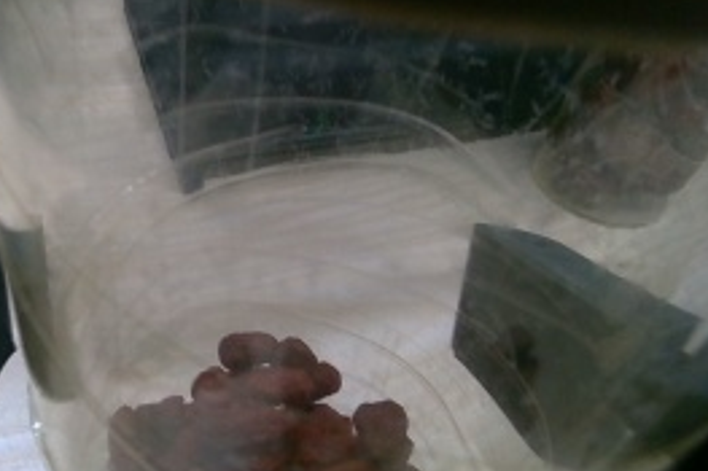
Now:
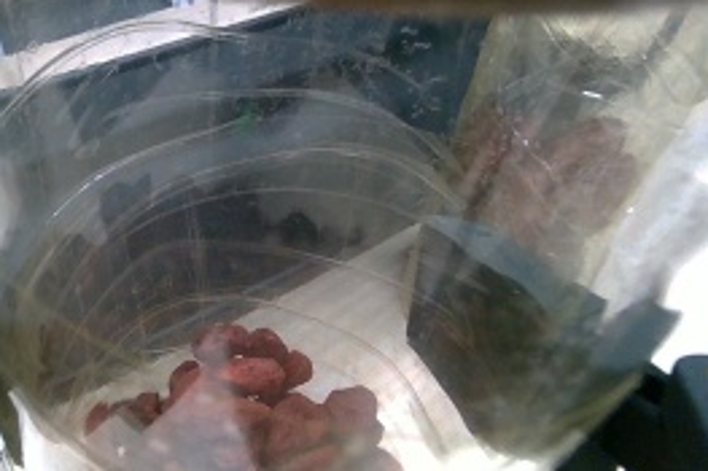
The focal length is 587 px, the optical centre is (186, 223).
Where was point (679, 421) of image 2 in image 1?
on the gripper
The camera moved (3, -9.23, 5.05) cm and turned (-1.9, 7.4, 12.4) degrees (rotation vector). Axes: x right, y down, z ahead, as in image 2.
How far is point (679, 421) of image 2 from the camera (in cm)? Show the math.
Match in image 1: it moves with the camera, so can't triangulate
Estimated depth ≈ 6.4 cm
